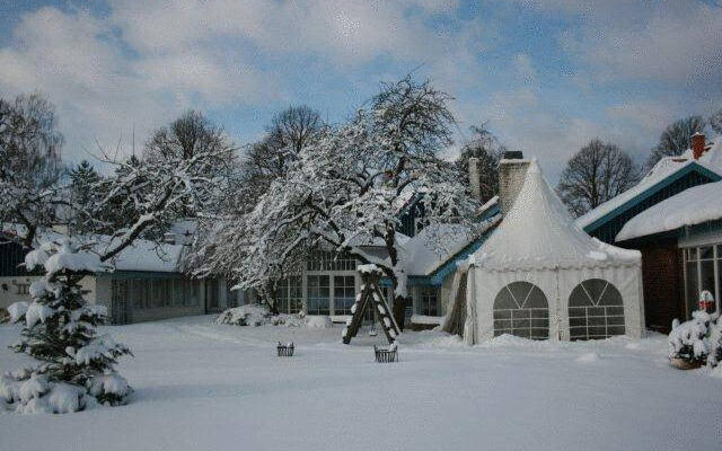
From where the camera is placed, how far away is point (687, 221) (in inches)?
558

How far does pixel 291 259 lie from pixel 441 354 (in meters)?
8.49

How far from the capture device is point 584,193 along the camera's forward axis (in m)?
42.6

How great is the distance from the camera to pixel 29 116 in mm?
30203

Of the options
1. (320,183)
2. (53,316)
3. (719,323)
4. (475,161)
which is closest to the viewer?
(53,316)

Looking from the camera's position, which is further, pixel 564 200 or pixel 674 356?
pixel 564 200

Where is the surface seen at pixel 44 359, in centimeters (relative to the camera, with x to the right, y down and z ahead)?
(-442, 187, 819)

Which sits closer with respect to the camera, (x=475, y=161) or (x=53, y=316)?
(x=53, y=316)

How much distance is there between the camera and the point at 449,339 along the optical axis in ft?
51.8

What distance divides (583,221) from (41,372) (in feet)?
53.5

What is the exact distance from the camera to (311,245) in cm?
1958

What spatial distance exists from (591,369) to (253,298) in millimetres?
19028

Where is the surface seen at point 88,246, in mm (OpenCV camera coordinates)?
(-5201, 398, 11188)

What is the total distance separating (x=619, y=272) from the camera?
14.5 meters

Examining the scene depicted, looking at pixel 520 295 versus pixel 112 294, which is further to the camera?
pixel 112 294

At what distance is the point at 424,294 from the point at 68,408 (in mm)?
15598

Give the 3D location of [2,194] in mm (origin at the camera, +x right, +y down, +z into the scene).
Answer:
(-7373, -639, 12062)

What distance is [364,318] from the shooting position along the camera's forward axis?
79.5ft

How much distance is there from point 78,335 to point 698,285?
46.7 ft

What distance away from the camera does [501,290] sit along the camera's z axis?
14.8 metres

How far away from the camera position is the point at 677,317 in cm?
1636

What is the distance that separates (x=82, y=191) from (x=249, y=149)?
22.0 m

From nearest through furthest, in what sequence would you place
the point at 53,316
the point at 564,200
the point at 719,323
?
the point at 53,316, the point at 719,323, the point at 564,200
